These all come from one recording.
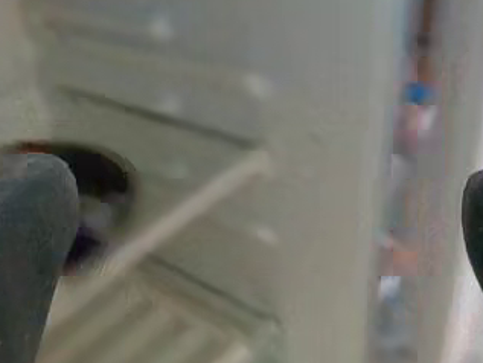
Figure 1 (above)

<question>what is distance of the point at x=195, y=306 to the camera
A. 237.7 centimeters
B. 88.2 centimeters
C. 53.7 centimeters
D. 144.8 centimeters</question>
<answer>C</answer>
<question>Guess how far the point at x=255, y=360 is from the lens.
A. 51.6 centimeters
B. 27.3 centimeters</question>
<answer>A</answer>
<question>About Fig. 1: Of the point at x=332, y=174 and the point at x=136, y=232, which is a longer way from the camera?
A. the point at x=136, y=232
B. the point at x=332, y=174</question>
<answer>B</answer>
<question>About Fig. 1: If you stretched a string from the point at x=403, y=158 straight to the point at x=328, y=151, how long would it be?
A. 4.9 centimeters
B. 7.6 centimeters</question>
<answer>A</answer>
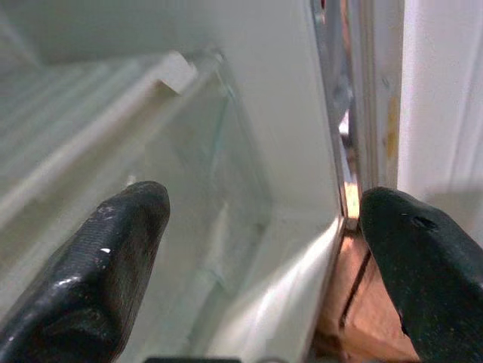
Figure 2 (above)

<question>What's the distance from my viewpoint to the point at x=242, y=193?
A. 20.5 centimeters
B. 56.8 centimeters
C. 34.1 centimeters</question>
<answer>C</answer>
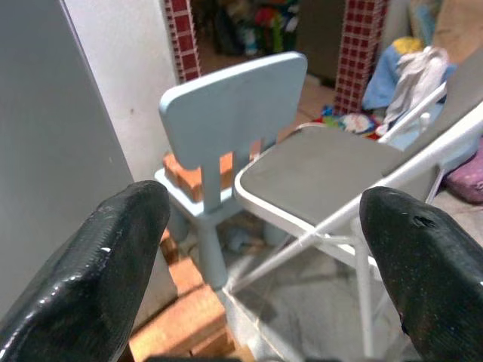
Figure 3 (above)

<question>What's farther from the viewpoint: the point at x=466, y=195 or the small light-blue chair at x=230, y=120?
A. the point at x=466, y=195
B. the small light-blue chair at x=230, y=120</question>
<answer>A</answer>
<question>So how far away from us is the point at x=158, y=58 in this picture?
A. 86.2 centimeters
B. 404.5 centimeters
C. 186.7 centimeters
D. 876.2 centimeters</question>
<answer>A</answer>
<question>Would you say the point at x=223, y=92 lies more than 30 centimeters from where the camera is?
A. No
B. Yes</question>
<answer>B</answer>
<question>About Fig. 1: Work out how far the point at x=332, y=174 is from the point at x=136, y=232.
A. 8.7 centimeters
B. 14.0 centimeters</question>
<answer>B</answer>
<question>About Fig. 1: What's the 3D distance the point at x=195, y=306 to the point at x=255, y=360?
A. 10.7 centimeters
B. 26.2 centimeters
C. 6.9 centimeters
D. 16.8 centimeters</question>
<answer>C</answer>
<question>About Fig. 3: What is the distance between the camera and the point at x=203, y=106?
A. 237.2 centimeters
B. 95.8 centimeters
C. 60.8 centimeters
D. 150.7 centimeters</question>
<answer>C</answer>
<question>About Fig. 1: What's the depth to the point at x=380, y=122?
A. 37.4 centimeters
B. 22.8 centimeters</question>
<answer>A</answer>
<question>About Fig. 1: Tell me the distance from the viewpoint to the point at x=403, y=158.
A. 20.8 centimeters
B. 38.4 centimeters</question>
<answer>B</answer>
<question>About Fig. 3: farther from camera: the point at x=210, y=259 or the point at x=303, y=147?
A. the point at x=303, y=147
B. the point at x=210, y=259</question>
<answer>B</answer>
